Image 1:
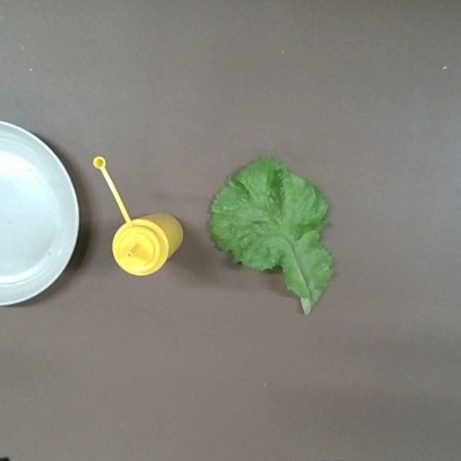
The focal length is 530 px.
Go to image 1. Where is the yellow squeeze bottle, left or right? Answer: left
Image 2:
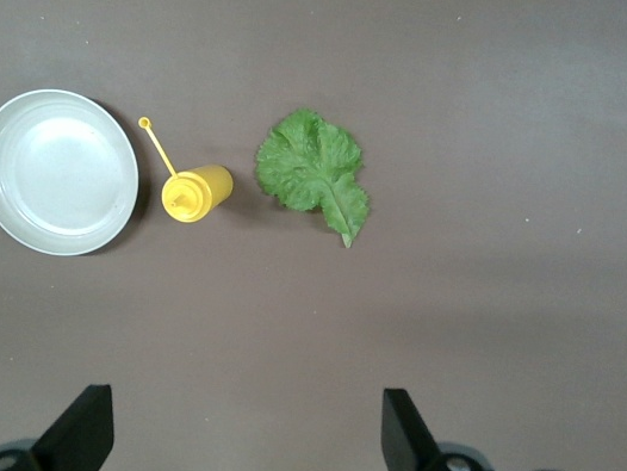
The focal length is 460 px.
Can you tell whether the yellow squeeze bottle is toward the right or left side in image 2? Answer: left
